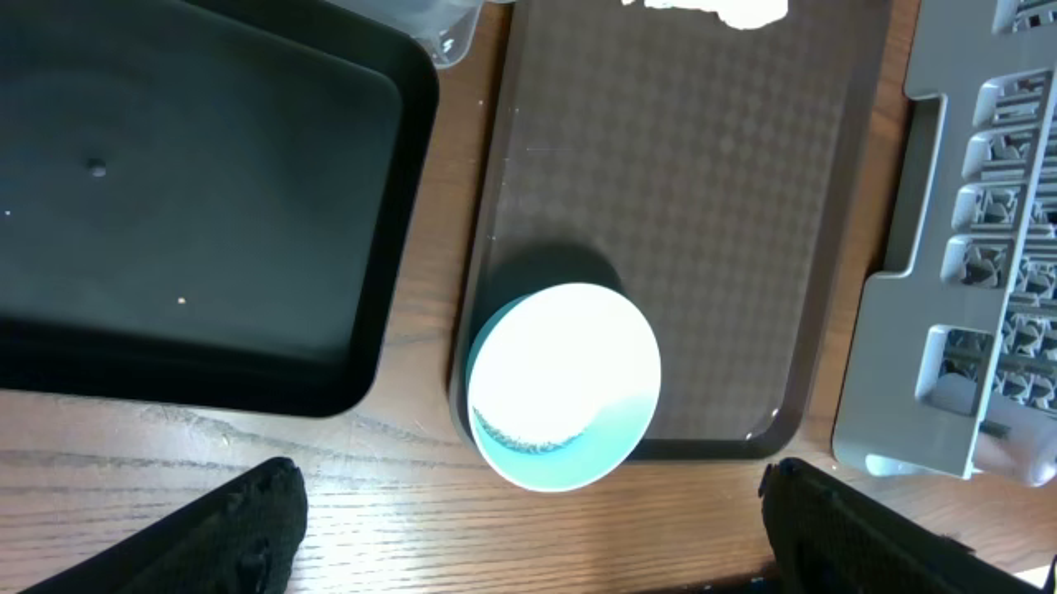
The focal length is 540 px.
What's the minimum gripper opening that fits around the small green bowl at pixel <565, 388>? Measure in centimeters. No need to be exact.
12
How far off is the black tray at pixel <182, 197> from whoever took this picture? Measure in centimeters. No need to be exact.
25
